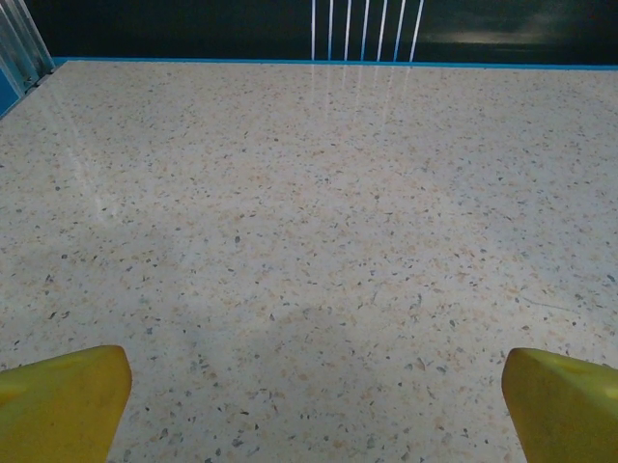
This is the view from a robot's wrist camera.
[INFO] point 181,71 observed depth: 0.384 m
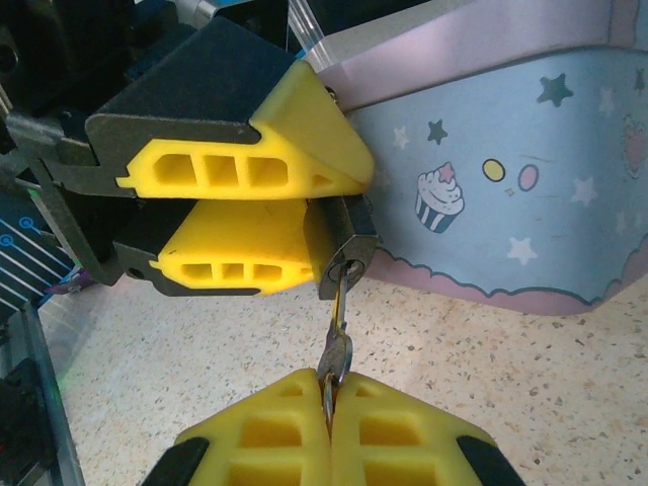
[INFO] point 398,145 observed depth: 0.114 m
